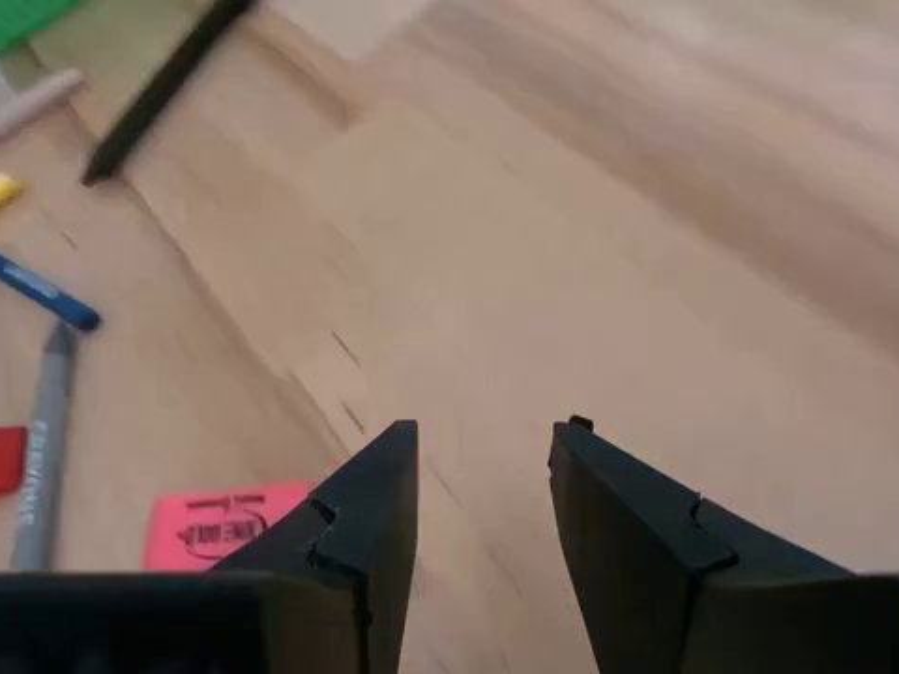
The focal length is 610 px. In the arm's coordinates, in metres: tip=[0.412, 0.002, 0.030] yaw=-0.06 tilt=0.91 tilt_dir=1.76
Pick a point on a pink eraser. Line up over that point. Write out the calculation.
Pink eraser: at (203, 523)
Spot straight below the gripper: (528, 498)
Error right in the picture ≈ -0.081 m
Error up in the picture ≈ -0.003 m
Picture right, in the arm's axes = (cos(yaw), sin(yaw)) = (cos(-0.06), sin(-0.06)) = (0.998, -0.060)
Picture up, in the arm's axes = (-sin(yaw), cos(yaw)) = (0.060, 0.998)
Move = error right × picture right + error up × picture up = -0.081 × (0.998, -0.060) + (-0.003) × (0.060, 0.998) = (-0.081, 0.002) m
Goal = tip + move = (0.412, 0.002) + (-0.081, 0.002) = (0.331, 0.004) m
Distance to move = √((-0.081)² + 0.002²) = 0.081 m
Lined up before the move (within 0.02 m)? 0.081 ≥ 0.02, so no
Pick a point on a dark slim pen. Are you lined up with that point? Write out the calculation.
Dark slim pen: at (169, 77)
Spot straight below the gripper: (528, 498)
Error right in the picture ≈ -0.134 m
Error up in the picture ≈ 0.178 m
Picture right, in the arm's axes = (cos(yaw), sin(yaw)) = (cos(-0.06), sin(-0.06)) = (0.998, -0.060)
Picture up, in the arm's axes = (-sin(yaw), cos(yaw)) = (0.060, 0.998)
Move = error right × picture right + error up × picture up = -0.134 × (0.998, -0.060) + 0.178 × (0.060, 0.998) = (-0.123, 0.186) m
Goal = tip + move = (0.412, 0.002) + (-0.123, 0.186) = (0.289, 0.188) m
Distance to move = √((-0.123)² + 0.186²) = 0.223 m
Lined up (within 0.02 m)? 0.223 ≥ 0.02, so no
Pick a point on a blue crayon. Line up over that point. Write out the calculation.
Blue crayon: at (77, 315)
Spot straight below the gripper: (528, 498)
Error right in the picture ≈ -0.144 m
Error up in the picture ≈ 0.067 m
Picture right, in the arm's axes = (cos(yaw), sin(yaw)) = (cos(-0.06), sin(-0.06)) = (0.998, -0.060)
Picture up, in the arm's axes = (-sin(yaw), cos(yaw)) = (0.060, 0.998)
Move = error right × picture right + error up × picture up = -0.144 × (0.998, -0.060) + 0.067 × (0.060, 0.998) = (-0.140, 0.076) m
Goal = tip + move = (0.412, 0.002) + (-0.140, 0.076) = (0.272, 0.078) m
Distance to move = √((-0.140)² + 0.076²) = 0.159 m
Lined up before the move (within 0.02 m)? 0.159 ≥ 0.02, so no
